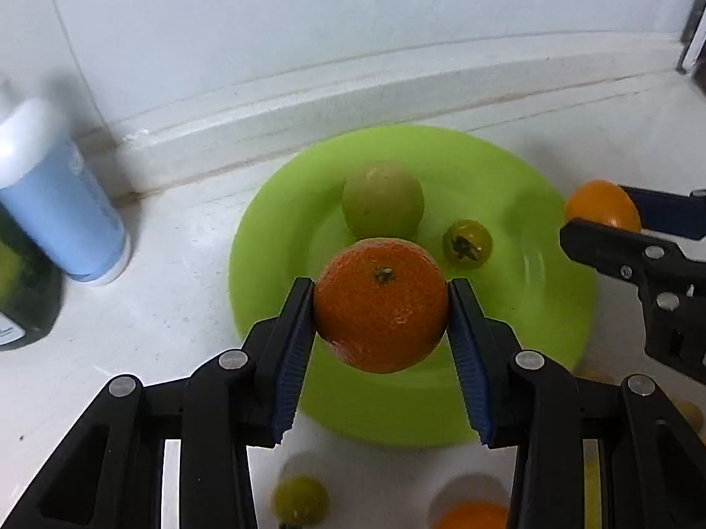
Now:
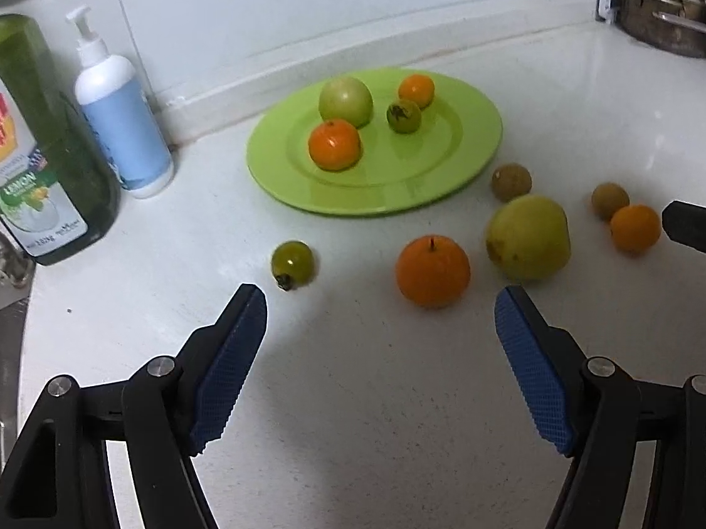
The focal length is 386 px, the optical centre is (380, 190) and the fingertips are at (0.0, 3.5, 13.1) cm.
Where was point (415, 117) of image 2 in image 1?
[484, 252]
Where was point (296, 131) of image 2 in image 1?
[310, 218]
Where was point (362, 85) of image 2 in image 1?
[409, 179]
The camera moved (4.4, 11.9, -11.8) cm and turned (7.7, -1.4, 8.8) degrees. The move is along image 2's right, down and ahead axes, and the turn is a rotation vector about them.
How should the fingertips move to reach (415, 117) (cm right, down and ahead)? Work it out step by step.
Same point in image 1: (484, 252)
Lens distortion: small
Without the rotation = (484, 252) rotated by (-7.7, 1.4, -8.8) degrees = (510, 289)
Shift in y = 289 - 117 = 172 px
Pixels from centre = 289 - 190 = 99 px
Depth = (focal length × move down - pixels from centre × move ahead) / shift = (386 × 11.9 - 99 × (-11.8)) / 172 = (4593.4 - (-1168.2)) / 172 = 5761.6 / 172 = 33.5 cm
Right of the camera = (x - centre x) × depth / focal length = (415 - 380) × 33.5 / 386 = 3.0 cm
Down from the camera = (y - centre y) × depth / focal length = (117 - 190) × 33.5 / 386 = -6.3 cm
Offset = (right, down, depth) - fingertips = (3.0, -6.3, 33.5) - (0.0, 3.5, 13.1) = (3.0, -9.8, 20.4) cm
Between the fingers? no
